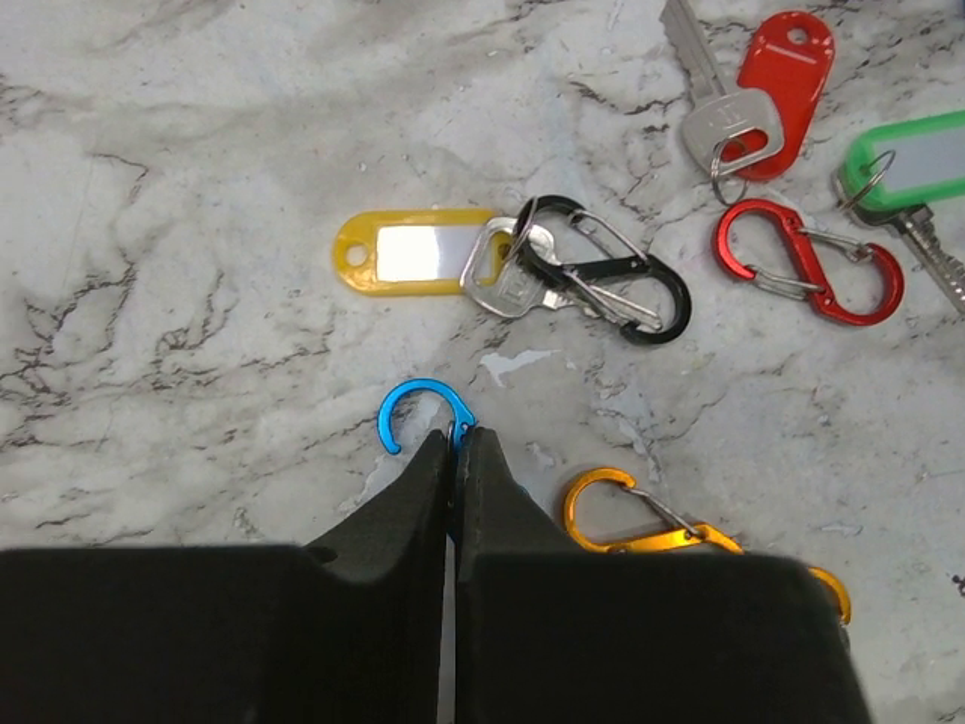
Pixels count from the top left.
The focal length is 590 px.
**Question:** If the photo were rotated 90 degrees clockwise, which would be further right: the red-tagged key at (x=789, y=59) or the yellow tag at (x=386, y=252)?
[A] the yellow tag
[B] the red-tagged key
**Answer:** B

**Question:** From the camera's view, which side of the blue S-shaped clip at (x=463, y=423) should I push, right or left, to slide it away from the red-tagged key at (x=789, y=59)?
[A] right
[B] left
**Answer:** A

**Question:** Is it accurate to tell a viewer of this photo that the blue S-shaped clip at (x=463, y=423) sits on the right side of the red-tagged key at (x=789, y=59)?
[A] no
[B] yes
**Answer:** A

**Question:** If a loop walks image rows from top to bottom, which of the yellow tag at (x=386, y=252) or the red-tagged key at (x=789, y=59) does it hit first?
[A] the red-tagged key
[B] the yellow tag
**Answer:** A

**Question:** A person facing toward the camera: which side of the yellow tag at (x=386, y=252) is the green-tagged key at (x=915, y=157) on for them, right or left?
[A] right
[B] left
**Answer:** B

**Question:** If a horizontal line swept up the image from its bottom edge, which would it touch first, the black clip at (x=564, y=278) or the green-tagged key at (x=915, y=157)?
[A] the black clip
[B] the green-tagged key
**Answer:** A

